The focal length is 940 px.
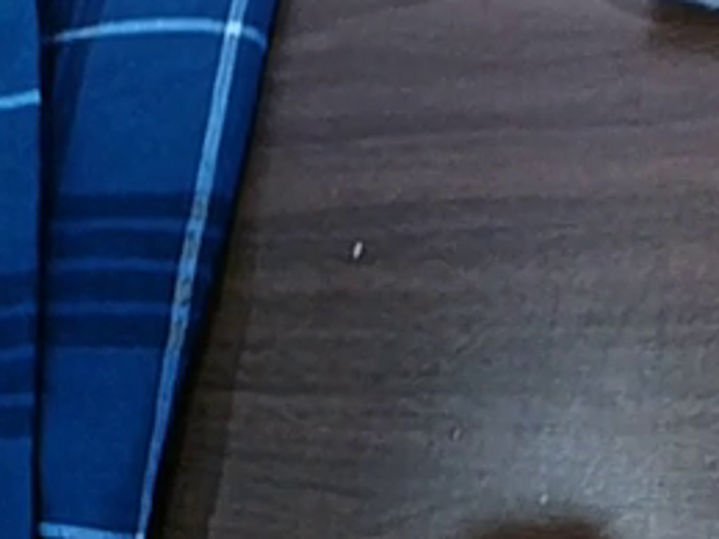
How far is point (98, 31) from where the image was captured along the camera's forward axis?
22.6cm

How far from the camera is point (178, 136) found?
0.705ft

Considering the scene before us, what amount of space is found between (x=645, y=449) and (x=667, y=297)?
0.105 feet

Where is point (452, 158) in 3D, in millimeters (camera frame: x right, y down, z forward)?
(21, -25, 211)

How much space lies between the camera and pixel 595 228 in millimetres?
199

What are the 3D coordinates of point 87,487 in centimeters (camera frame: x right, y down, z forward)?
(-5.7, 4.6, 18.7)

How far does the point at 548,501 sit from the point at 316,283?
0.229ft

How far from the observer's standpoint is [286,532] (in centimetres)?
19.2

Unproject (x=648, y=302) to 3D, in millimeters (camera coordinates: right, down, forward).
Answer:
(61, 6, 191)

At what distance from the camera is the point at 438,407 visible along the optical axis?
194 mm

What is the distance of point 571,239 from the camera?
0.653 feet

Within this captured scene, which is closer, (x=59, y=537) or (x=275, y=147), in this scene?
(x=59, y=537)

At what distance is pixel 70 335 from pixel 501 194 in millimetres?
100

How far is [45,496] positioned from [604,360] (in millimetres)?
121

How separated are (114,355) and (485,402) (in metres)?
0.079

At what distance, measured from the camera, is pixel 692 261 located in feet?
0.627

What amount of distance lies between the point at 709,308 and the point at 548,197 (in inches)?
1.66

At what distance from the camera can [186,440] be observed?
0.668 ft

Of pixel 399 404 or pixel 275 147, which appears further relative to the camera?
pixel 275 147

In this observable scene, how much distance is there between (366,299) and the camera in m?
0.205
